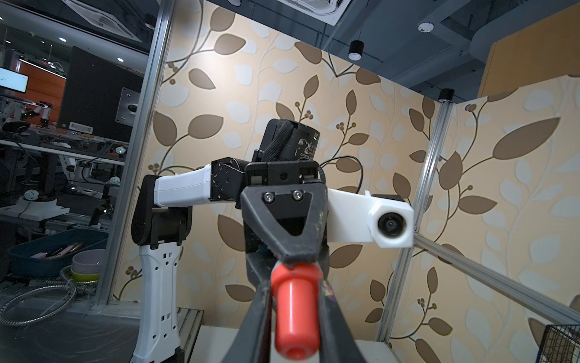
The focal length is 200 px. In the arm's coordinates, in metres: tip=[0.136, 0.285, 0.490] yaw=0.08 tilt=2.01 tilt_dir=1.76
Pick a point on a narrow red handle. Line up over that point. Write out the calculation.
Narrow red handle: pixel (295, 310)
Where the gripper would land: (296, 293)
Offset right in the image: about -0.001 m
Offset up in the image: about -0.014 m
Image right, in the arm's axes = (cos(yaw), sin(yaw)) = (cos(0.08), sin(0.08)) = (0.997, 0.080)
Image up, in the arm's axes = (-sin(yaw), cos(yaw)) = (-0.080, 0.997)
Move = offset right * image right + offset up * image up = -0.001 * (0.997, 0.080) + (-0.014) * (-0.080, 0.997) = (0.000, -0.014) m
Goal = tip + move = (0.136, 0.285) + (0.000, -0.014) = (0.136, 0.271) m
Distance to move = sqrt(0.000^2 + (-0.014)^2) = 0.014 m
Lined up before the move (within 0.02 m)? 0.014 < 0.02, so yes
